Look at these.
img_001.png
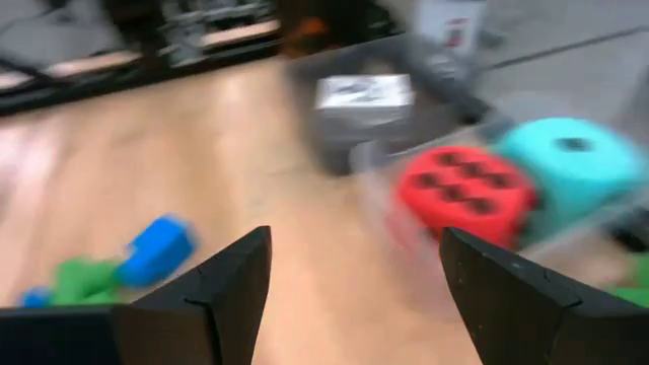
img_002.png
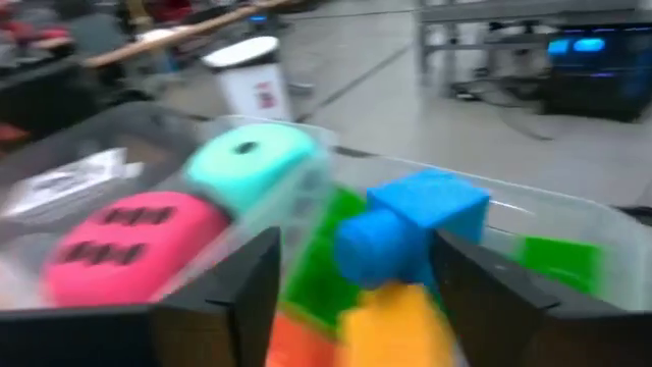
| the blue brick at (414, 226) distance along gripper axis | 7 millimeters. |
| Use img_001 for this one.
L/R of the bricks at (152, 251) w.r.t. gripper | Left. |
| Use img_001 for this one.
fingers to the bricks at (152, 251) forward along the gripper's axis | 130 millimeters. |
